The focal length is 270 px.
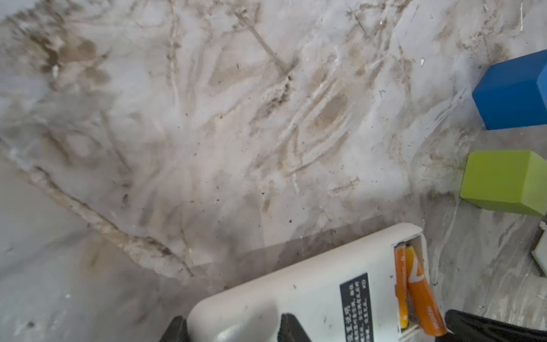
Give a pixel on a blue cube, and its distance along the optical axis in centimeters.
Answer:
(520, 92), 18.1 centimeters

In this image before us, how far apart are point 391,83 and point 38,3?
16.4 centimetres

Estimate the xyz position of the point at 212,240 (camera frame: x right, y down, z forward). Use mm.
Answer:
(-27, 28, 111)

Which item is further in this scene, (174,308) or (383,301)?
(383,301)

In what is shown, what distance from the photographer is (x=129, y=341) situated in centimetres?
9.5

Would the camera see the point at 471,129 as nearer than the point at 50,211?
No

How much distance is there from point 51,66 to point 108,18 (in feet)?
0.084

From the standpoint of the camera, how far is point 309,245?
0.136 meters

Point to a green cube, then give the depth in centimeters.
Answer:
[503, 182], 17.8 centimeters

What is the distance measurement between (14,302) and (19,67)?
2.91 inches

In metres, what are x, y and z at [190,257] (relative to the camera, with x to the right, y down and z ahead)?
(-0.035, 0.034, 0.107)

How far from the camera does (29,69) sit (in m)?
0.078

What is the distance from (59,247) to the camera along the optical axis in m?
0.083

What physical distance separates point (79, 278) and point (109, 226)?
2.0cm

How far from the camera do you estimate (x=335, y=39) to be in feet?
0.464

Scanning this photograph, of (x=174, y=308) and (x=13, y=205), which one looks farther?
(x=174, y=308)

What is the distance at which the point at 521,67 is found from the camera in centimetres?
18.7

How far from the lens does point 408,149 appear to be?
170 mm

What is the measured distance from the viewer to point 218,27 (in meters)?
0.111
